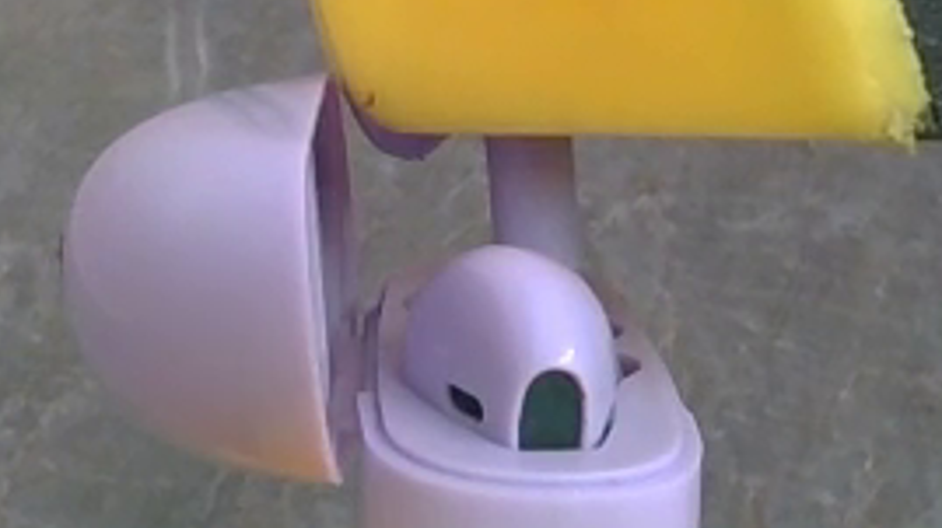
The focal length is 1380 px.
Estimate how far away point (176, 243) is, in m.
0.074
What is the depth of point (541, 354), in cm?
7.5
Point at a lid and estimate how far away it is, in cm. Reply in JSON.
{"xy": [211, 229], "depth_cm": 7.3}
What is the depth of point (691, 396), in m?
0.489
